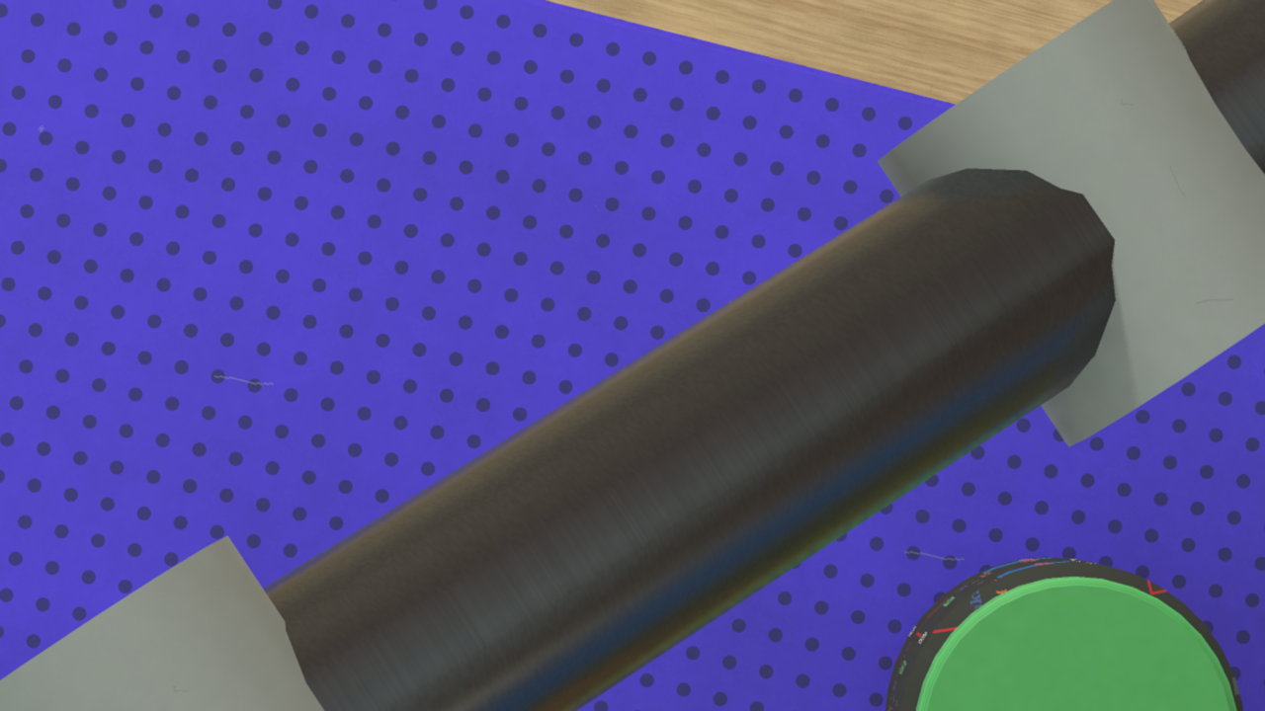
more distant: the spot at pixel <959, 570> or the spot at pixel <1176, 350>: the spot at pixel <959, 570>
far object the spot at pixel <308, 41> vs the spot at pixel <1106, 408>: the spot at pixel <308, 41>
depth at the spot at pixel <386, 623>: 0.95 metres
the spot at pixel <765, 621> distance from lens: 1.44 metres
the spot at pixel <968, 76> camera range: 2.39 metres
distance the spot at pixel <1106, 408> to the spot at pixel <968, 76>: 1.34 metres
